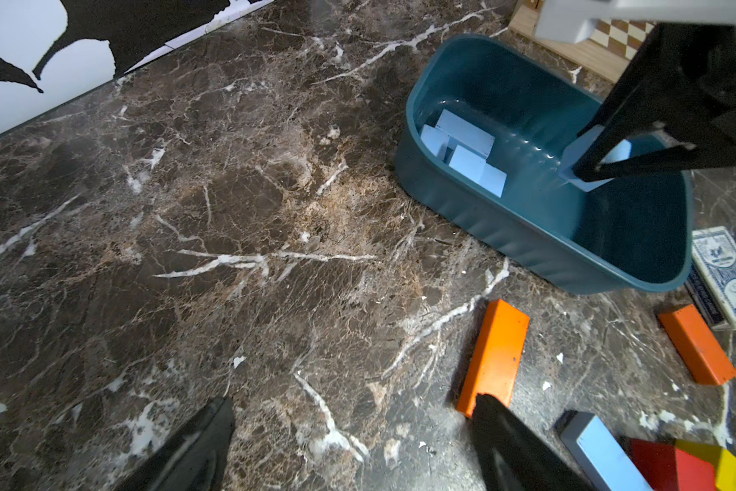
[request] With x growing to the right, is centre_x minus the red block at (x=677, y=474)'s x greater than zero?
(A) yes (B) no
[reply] (B)
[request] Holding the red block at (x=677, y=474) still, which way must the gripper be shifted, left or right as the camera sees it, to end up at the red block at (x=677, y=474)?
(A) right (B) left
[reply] (A)
